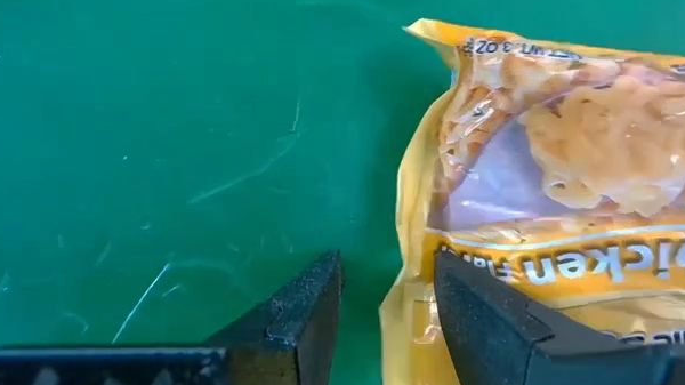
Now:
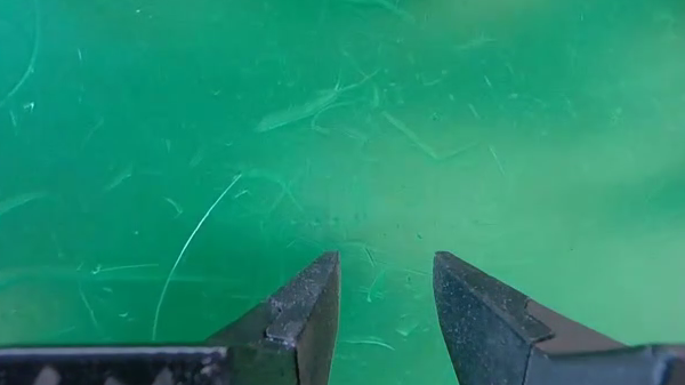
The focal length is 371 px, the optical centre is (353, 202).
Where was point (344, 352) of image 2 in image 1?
out of view
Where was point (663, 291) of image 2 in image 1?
out of view
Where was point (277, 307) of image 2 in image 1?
on the gripper
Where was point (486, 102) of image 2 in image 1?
hidden
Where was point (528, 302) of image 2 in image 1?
on the gripper
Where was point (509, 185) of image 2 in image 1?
hidden
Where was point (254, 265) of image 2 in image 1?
out of view
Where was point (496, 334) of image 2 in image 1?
on the gripper
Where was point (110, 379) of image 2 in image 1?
on the gripper
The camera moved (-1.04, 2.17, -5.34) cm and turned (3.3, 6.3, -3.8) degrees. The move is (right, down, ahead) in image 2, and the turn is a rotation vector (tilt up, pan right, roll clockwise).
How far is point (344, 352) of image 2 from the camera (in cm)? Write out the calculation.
Match in image 1: out of view, so can't triangulate
Depth by eye ≈ 14.1 cm
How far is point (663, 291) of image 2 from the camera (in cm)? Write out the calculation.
Match in image 1: out of view, so can't triangulate
Depth by eye ≈ 21.0 cm
